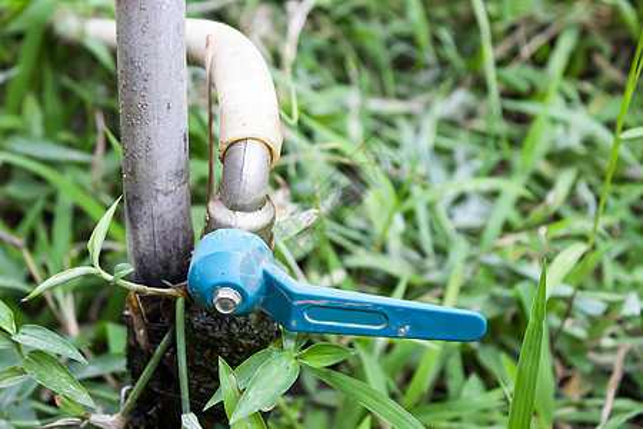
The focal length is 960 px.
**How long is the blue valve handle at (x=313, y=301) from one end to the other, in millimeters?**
106

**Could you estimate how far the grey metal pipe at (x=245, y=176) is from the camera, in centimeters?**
35.9

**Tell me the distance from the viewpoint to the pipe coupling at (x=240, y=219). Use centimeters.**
36.0

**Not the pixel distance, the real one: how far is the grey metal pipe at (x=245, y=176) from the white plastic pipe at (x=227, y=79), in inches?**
1.8

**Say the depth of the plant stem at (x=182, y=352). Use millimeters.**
372

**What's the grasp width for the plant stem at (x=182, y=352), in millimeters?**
3

